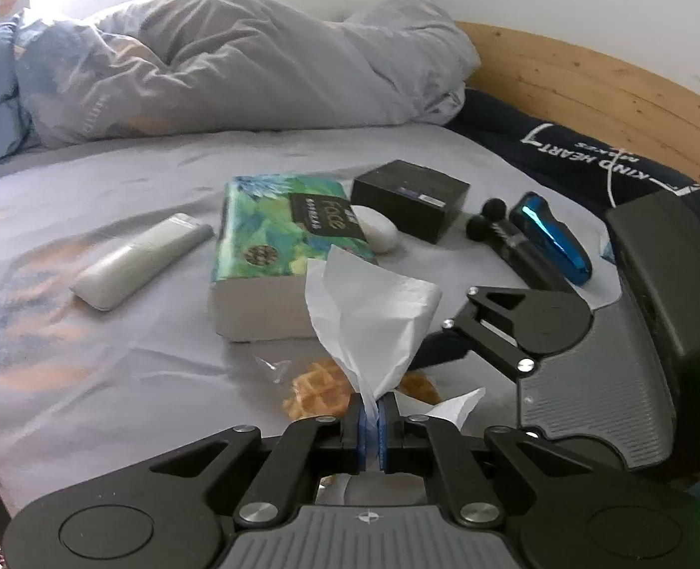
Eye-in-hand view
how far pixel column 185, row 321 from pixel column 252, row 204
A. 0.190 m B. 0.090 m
B. 0.090 m
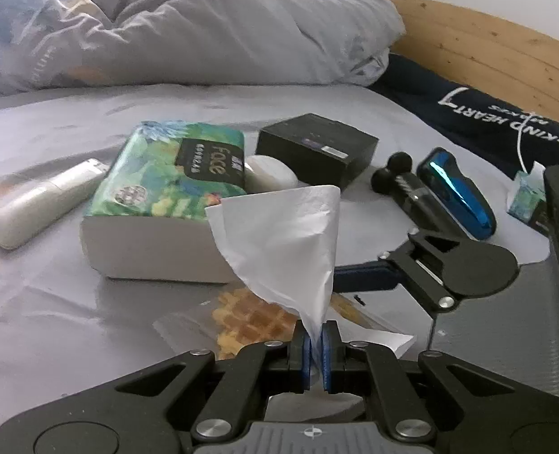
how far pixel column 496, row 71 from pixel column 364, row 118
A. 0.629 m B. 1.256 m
A. 0.629 m
